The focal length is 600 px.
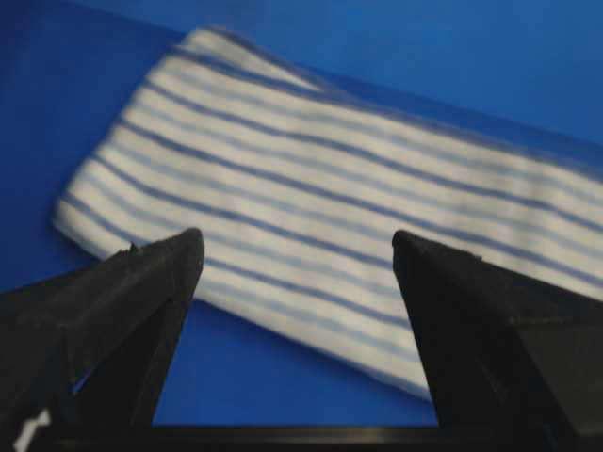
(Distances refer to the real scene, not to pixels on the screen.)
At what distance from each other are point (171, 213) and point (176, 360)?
73mm

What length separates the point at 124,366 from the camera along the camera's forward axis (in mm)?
131

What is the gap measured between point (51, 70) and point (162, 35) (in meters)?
0.065

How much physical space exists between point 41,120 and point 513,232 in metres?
0.251

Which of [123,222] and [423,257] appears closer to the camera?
[423,257]

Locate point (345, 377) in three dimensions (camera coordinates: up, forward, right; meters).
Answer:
(-0.069, 0.267, 0.024)

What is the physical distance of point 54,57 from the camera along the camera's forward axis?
33.7 cm

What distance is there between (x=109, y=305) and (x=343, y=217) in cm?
20.4

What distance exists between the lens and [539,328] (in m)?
0.092

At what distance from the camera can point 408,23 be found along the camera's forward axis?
360 mm

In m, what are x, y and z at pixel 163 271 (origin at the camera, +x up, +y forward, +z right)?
(-0.011, 0.133, -0.028)

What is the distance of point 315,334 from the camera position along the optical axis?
10.76 inches

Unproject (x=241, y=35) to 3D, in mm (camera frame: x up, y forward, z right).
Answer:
(110, 351, -29)

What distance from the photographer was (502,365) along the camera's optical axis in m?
0.094

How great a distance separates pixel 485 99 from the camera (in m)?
0.337

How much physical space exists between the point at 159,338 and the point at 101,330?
0.036 m

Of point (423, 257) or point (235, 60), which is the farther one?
point (235, 60)

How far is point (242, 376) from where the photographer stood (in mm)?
266

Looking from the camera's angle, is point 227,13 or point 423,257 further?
point 227,13

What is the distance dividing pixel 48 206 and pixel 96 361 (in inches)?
8.56

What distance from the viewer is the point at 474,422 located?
0.120 m
